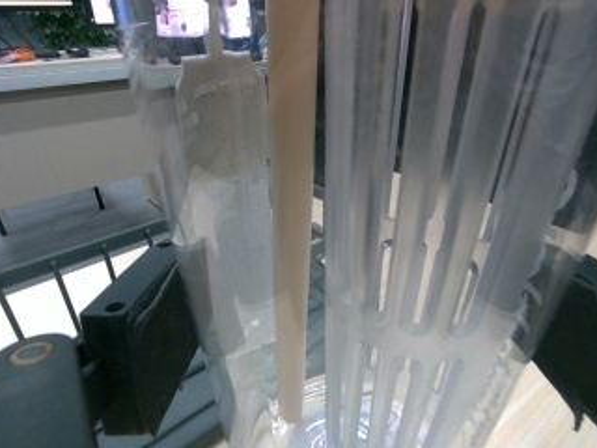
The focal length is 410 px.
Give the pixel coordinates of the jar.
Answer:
(413, 213)

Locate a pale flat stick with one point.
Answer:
(290, 208)

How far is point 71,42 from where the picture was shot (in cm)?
202.1

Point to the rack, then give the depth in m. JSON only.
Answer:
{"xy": [6, 312], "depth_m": 0.232}

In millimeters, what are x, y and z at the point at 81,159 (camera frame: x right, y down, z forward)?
(-805, -239, 1549)

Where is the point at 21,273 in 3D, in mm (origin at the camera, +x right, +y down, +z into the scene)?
(-151, 27, 230)

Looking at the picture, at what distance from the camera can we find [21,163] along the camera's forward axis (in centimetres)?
144.1

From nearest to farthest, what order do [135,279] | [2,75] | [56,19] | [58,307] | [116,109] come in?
1. [135,279]
2. [58,307]
3. [2,75]
4. [116,109]
5. [56,19]

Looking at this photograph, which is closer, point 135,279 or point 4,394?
point 4,394

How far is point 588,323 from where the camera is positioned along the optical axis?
0.070 m

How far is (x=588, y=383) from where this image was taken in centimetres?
7.1

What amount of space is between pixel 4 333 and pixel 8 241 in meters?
1.936

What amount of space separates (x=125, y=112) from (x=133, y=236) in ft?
4.848

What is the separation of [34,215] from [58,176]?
0.844m

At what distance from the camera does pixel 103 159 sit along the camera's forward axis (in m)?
1.595

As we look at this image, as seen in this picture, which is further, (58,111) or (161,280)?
(58,111)

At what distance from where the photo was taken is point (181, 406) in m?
0.245

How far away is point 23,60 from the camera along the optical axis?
1.427 metres

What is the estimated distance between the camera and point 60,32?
6.485ft

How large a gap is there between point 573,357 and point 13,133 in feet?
5.525
